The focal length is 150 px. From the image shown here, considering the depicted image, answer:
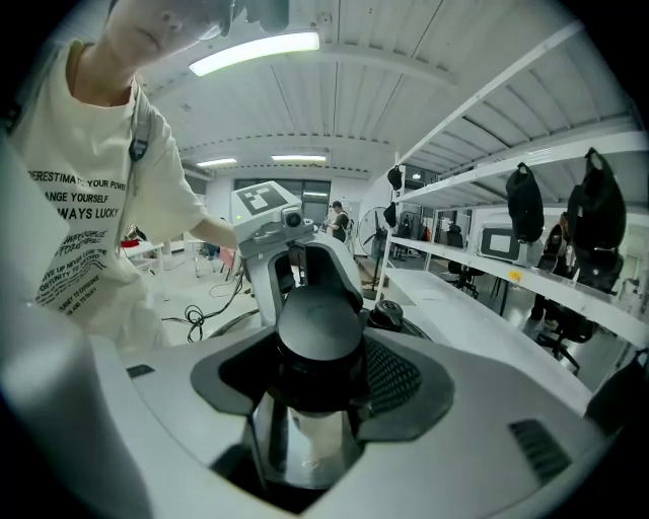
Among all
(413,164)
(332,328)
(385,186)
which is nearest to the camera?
(332,328)

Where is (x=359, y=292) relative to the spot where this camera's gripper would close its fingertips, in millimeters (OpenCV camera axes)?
(41, -19, 29)

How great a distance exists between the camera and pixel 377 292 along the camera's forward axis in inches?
74.36

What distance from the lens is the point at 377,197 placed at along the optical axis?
4382mm

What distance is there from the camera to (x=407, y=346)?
0.06m

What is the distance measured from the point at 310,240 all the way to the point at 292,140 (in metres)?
3.63

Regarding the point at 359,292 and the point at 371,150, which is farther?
the point at 371,150

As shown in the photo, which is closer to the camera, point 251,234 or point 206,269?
point 251,234

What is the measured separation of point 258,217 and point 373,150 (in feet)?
11.95

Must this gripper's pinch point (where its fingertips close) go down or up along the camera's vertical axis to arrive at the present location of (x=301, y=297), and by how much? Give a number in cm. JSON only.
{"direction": "up", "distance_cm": 2.2}

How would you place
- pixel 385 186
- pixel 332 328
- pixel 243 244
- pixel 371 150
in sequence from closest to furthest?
pixel 332 328, pixel 243 244, pixel 371 150, pixel 385 186

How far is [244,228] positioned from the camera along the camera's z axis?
6.57 inches

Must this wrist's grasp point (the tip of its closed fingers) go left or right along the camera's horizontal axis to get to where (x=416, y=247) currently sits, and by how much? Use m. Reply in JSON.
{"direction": "right", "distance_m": 0.749}

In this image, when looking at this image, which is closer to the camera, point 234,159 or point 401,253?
point 234,159

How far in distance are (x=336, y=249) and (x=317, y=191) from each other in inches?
192.02

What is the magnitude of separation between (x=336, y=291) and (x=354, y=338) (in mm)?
39

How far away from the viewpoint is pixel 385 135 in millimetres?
2364

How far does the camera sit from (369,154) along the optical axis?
10.706ft

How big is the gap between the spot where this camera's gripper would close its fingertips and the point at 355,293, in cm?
5.0

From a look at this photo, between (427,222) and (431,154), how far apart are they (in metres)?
4.51

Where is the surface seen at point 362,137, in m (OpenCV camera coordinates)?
(0.821, -2.373, 2.585)

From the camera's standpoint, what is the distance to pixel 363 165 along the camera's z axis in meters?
4.03

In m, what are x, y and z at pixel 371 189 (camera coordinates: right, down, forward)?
(1.531, -2.034, 4.366)

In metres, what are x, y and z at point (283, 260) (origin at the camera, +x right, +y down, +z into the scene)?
(-0.044, 0.005, 0.174)

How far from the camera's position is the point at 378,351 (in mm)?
71

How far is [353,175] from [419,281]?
4.20m

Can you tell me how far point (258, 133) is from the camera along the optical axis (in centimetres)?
255.9
